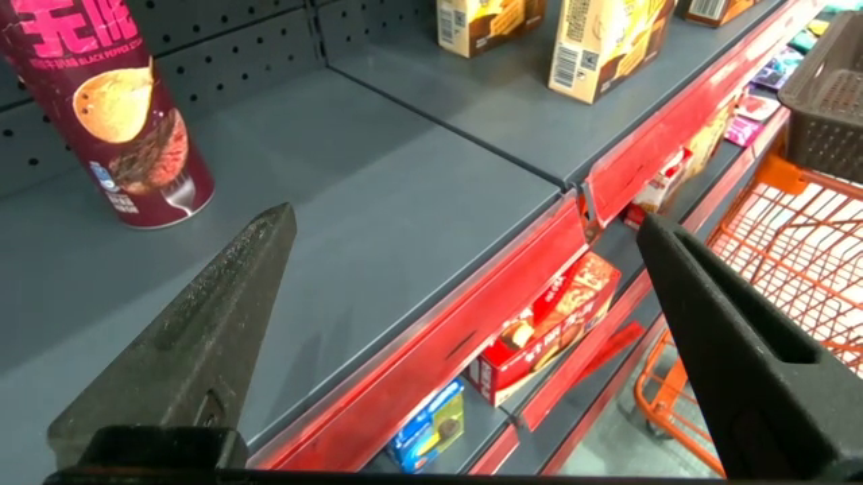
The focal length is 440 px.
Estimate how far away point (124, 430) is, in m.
0.064
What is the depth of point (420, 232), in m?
0.266
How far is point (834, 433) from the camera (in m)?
0.066
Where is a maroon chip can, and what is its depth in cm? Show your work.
Pixel: (73, 47)
Edge pixels: (57, 127), (158, 76)
Span in pixels = √((158 - 57)² + (127 - 76)²) = 113 px
True span ≈ 5.7 cm
Distance from the camera = focal length · true span / span in pixels = 440 · 5.7 / 113 = 22.2 cm
